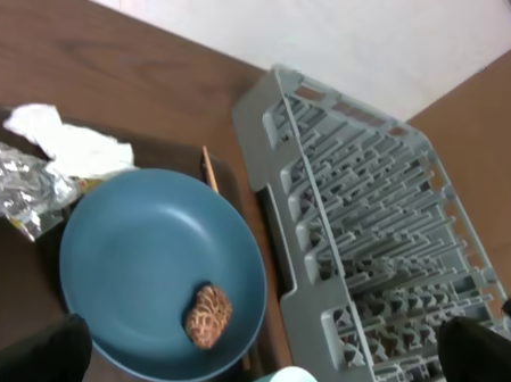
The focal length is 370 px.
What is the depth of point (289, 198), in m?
0.473
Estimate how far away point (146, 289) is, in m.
0.356
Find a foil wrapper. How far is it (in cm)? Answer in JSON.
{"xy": [26, 192], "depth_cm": 31.0}
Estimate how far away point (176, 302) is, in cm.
36.9
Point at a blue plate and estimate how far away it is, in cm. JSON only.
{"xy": [159, 240], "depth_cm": 38.8}
